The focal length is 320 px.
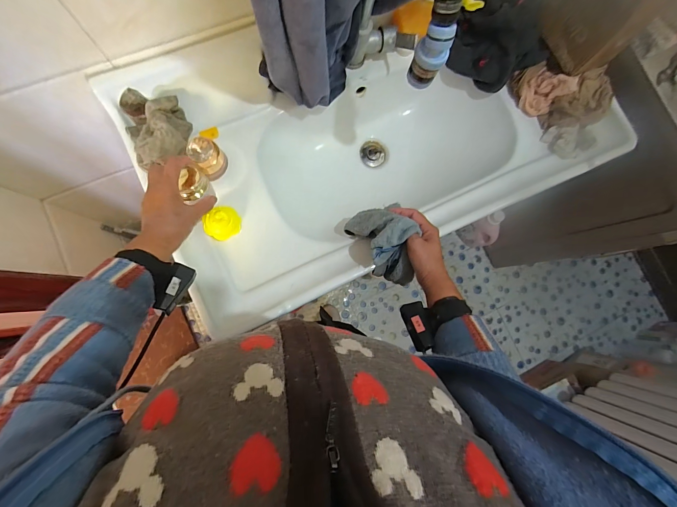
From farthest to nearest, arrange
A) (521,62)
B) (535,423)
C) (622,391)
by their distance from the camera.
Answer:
(622,391) → (521,62) → (535,423)

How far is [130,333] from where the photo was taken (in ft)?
1.170

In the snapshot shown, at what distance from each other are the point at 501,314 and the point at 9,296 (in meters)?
1.565

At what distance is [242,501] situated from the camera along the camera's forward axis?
14.1cm

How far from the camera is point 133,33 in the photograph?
479mm

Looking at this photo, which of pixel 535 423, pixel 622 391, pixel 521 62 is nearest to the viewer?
pixel 535 423

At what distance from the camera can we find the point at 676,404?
91.1cm

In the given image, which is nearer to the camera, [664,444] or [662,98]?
[662,98]

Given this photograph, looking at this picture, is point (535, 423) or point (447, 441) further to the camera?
point (535, 423)

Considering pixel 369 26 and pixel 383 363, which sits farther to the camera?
pixel 369 26

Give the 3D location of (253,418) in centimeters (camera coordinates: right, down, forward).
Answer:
(-4.8, 9.3, 17.7)

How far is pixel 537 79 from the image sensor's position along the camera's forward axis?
637 mm

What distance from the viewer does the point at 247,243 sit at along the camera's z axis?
0.590 meters

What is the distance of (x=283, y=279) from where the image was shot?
1.910ft

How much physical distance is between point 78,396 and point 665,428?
1.317 metres

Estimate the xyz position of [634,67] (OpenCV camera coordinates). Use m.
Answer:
(0.674, -0.425, 0.720)

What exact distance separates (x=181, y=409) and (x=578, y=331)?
1.719m

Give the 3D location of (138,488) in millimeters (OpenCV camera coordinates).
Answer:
(-91, 107, 144)

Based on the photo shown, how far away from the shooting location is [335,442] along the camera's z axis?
0.164 meters

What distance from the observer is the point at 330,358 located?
227 mm

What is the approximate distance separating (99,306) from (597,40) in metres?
0.857

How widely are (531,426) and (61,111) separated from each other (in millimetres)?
788

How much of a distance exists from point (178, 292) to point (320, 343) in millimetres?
271
